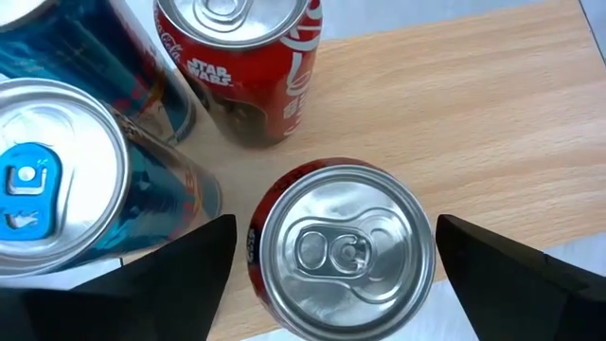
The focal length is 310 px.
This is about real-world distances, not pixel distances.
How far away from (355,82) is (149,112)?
0.475 ft

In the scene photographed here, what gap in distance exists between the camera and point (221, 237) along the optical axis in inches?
3.56

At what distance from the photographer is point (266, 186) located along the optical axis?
213mm

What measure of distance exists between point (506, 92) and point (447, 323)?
195 mm

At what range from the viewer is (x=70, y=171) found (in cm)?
7.8

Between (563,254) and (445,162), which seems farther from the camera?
(563,254)

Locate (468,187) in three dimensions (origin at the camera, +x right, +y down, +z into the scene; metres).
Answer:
(0.120, 0.010, 0.226)

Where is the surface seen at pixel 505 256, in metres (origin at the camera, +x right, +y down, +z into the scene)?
(0.048, 0.020, 0.073)

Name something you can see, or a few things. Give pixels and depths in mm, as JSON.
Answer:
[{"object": "Coca-Cola can", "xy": [248, 65], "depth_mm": 109}, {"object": "red can", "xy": [342, 248], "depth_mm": 92}]

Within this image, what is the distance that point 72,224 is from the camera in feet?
0.25

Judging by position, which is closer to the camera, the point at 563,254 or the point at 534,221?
the point at 534,221

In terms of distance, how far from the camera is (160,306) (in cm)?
6.2

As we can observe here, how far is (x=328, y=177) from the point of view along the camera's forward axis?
9.4cm

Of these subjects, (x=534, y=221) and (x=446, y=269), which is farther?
(x=534, y=221)

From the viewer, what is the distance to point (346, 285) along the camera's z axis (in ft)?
0.30

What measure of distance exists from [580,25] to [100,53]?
1.139 ft

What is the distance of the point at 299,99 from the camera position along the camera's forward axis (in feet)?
0.51

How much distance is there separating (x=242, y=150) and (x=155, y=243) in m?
0.11
